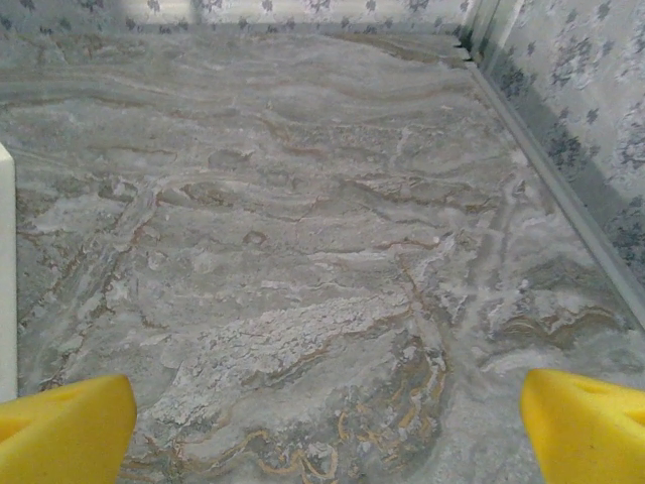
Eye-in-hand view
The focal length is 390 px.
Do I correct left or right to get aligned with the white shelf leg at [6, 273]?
left

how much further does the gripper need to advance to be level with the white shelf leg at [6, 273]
13.1 centimeters

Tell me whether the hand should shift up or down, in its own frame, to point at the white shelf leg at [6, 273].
down

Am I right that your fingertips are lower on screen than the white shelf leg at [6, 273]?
yes

